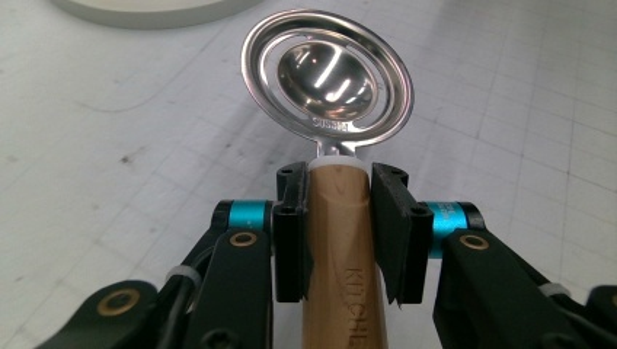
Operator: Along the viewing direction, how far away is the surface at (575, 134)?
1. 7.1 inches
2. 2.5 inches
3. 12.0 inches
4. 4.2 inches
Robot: 1. 7.1 inches
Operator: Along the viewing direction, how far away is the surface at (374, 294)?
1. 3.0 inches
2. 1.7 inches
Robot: 1. 3.0 inches
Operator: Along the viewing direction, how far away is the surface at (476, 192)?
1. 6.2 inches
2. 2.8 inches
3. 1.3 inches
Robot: 1. 6.2 inches
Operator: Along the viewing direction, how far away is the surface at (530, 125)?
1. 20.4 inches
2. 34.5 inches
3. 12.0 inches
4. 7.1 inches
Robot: 4. 7.1 inches
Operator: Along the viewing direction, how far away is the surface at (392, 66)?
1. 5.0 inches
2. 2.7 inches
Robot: 1. 5.0 inches
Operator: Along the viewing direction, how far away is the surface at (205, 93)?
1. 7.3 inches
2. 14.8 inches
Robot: 1. 7.3 inches
